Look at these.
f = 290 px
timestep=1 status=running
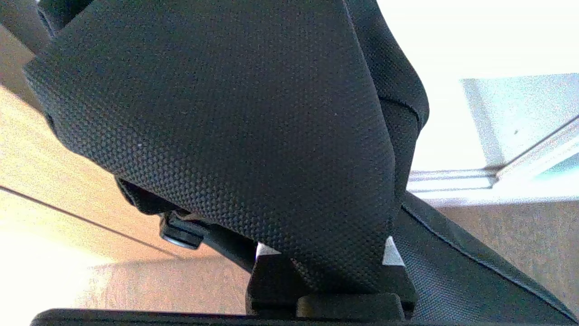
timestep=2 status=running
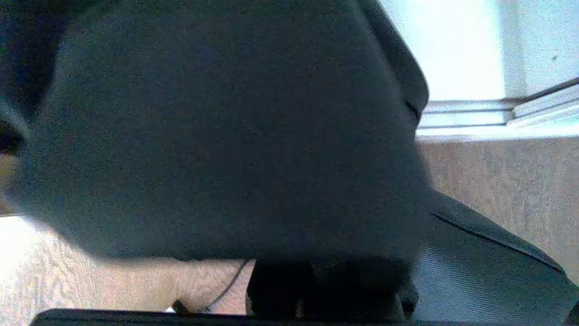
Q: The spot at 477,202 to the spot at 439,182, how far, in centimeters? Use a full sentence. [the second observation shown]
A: The actual distance between the spot at 477,202 and the spot at 439,182 is close to 11.5 cm.
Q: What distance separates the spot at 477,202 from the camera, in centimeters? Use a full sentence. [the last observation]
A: The camera is separated from the spot at 477,202 by 80.9 cm.
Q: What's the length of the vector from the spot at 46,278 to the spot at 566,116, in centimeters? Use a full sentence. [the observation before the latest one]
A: The direct distance between the spot at 46,278 and the spot at 566,116 works out to 147.4 cm.
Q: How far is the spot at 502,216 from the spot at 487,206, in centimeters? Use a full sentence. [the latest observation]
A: As the crow flies, the spot at 502,216 to the spot at 487,206 is 4.9 cm.
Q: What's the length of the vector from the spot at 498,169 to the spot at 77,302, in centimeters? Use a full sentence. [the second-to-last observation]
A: The real-world distance between the spot at 498,169 and the spot at 77,302 is approximately 134.5 cm.
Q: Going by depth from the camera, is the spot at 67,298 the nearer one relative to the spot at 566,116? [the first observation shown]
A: No.
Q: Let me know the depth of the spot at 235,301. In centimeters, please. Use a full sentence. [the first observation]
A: Seen from the camera, the spot at 235,301 lies at a depth of 84.3 cm.
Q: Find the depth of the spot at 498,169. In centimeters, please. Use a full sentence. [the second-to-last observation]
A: The range from the camera to the spot at 498,169 is 94.8 cm.
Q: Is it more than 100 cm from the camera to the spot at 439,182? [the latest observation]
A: No.
